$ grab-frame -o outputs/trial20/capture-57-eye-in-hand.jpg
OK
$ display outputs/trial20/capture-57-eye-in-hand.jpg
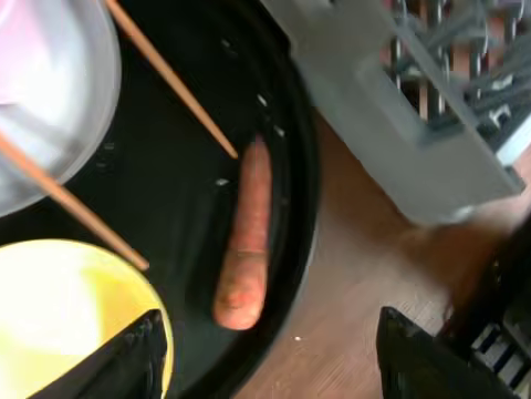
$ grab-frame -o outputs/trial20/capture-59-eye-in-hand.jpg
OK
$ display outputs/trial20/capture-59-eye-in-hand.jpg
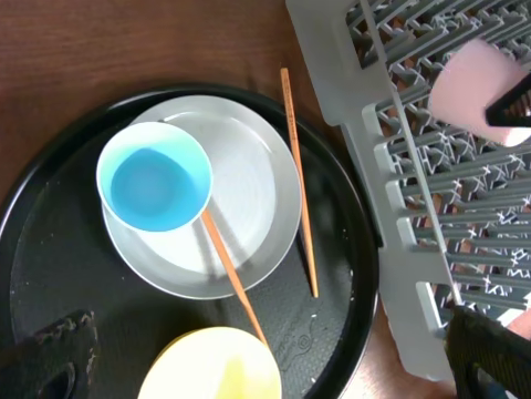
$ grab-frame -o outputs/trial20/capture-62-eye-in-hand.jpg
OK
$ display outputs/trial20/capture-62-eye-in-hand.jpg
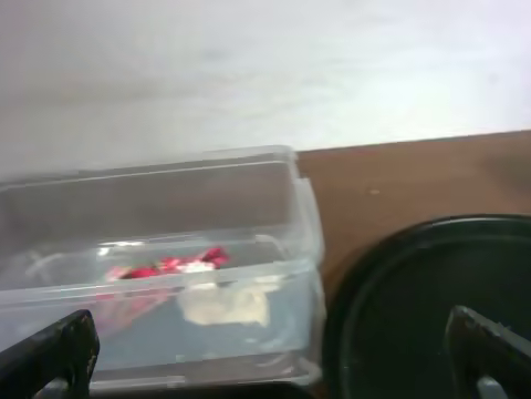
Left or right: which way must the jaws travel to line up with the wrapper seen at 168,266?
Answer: left
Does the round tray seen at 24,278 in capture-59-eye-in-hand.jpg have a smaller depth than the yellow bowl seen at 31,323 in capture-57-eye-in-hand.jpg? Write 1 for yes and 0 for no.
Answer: 0
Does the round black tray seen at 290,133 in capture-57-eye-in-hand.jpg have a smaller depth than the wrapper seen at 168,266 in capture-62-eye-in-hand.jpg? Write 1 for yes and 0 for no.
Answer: 1
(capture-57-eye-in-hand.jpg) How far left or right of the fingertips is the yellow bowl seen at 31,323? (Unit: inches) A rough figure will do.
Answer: 6 inches to the left
